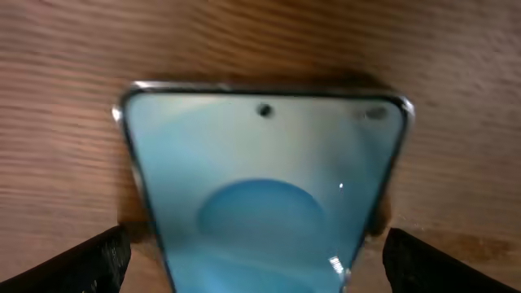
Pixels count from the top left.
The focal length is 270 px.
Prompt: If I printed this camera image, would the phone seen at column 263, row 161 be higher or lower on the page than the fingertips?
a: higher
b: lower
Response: a

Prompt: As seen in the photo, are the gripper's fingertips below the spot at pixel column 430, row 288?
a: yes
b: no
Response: b

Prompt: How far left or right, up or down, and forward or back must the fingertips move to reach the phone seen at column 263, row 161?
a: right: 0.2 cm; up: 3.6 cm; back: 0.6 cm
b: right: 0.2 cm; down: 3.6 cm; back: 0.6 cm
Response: a

